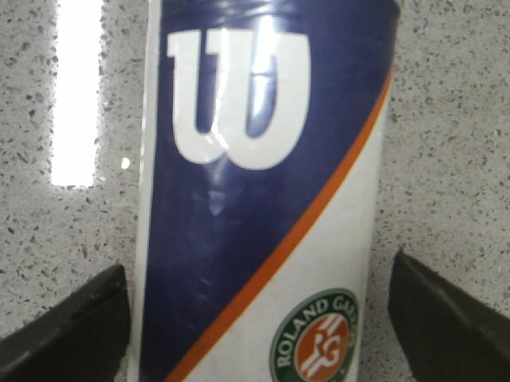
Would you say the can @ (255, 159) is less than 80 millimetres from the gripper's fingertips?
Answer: Yes.
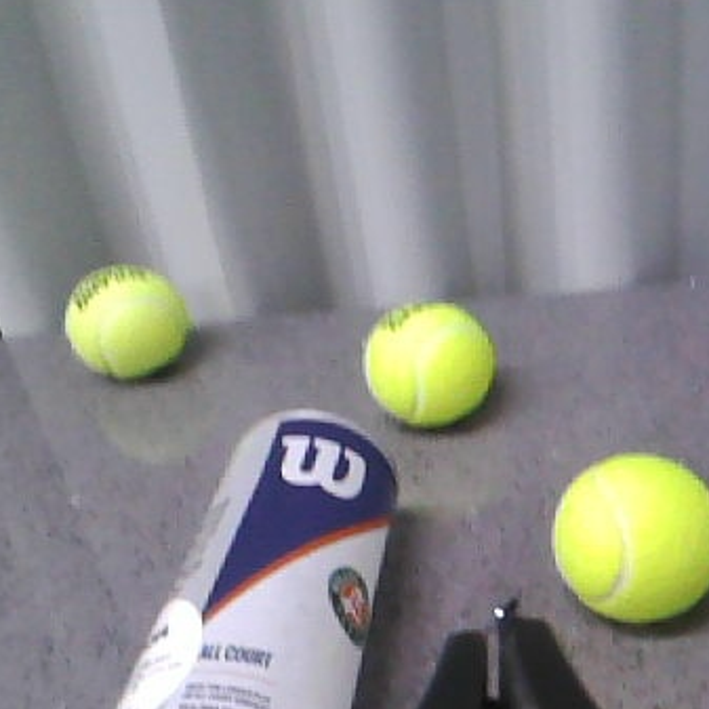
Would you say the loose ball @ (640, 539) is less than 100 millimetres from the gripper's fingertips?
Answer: No.
